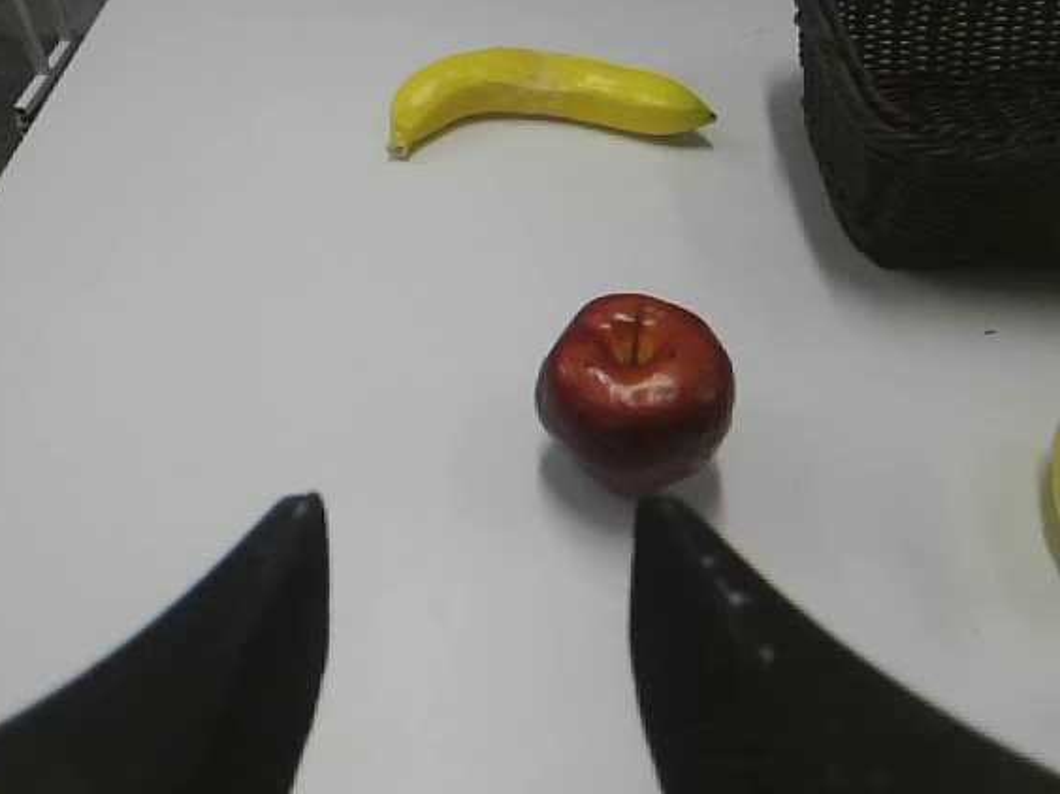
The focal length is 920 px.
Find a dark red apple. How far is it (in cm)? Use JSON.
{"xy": [635, 386], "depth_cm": 32.2}
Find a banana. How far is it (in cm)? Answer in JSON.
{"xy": [541, 95], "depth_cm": 50.6}
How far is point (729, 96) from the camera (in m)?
0.537
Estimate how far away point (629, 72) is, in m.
0.502
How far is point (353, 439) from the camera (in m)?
0.388
